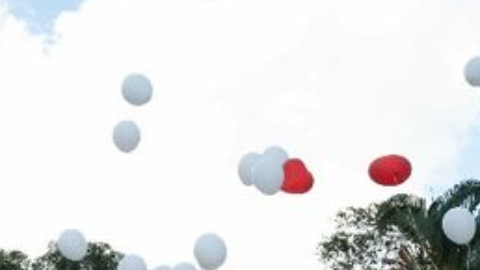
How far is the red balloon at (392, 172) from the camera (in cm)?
859.4
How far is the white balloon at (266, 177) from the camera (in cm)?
856.2
